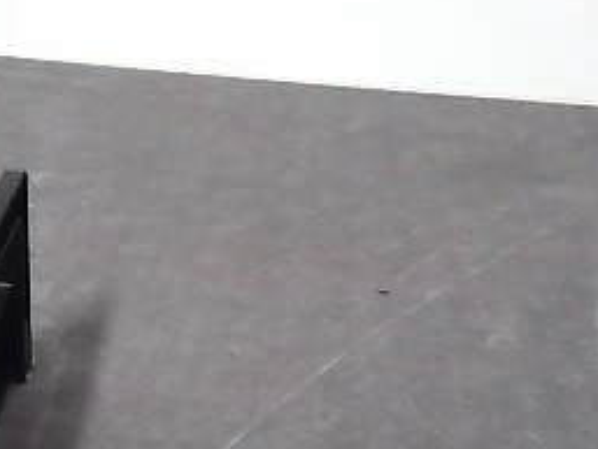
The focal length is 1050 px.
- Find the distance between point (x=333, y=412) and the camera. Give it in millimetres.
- Maybe 375 mm.
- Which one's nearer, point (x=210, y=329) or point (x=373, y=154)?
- point (x=210, y=329)
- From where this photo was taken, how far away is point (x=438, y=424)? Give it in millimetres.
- Around 376 mm.
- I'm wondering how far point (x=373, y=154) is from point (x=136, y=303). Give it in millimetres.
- Straight line: 230 mm.
